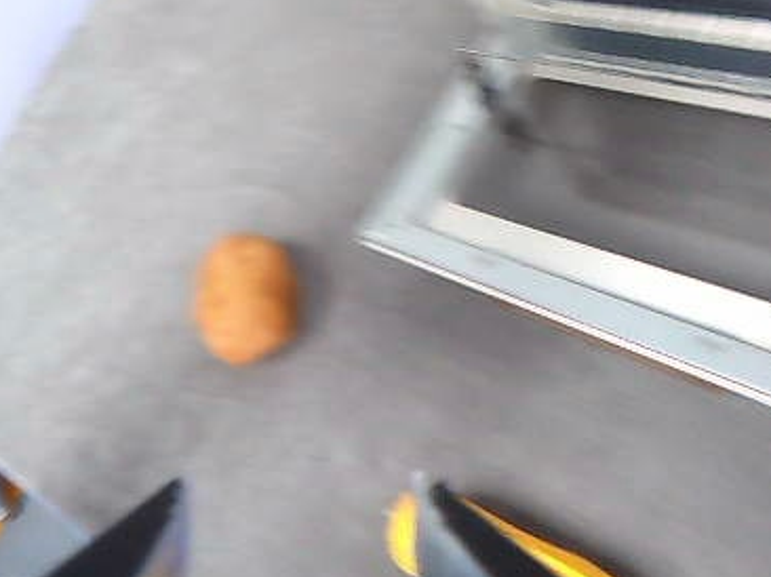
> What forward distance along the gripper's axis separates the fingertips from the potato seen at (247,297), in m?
0.417m
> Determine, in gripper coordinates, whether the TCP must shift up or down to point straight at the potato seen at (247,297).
Down
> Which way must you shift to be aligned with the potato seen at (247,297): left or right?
Left
